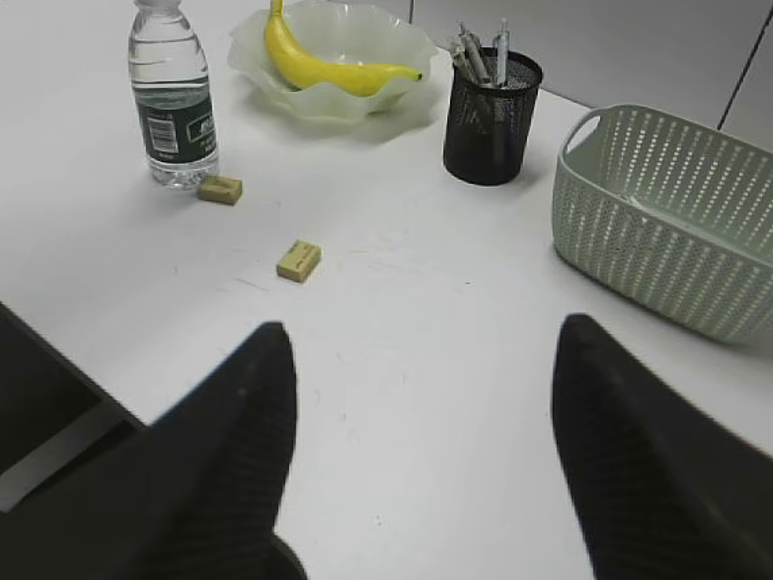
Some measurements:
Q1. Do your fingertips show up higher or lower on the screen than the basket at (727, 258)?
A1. In the photo, the fingertips appear lower than the basket at (727, 258).

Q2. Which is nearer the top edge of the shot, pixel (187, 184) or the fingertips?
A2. Pixel (187, 184) is nearer the top of the shot than the fingertips.

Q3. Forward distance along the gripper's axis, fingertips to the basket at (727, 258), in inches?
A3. 11.3 inches ahead.

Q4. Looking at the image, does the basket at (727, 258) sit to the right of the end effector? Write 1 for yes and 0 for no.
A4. 1

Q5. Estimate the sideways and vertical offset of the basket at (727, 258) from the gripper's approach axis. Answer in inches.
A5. The gripper should go 8.0 inches to the right and 5.0 inches down.

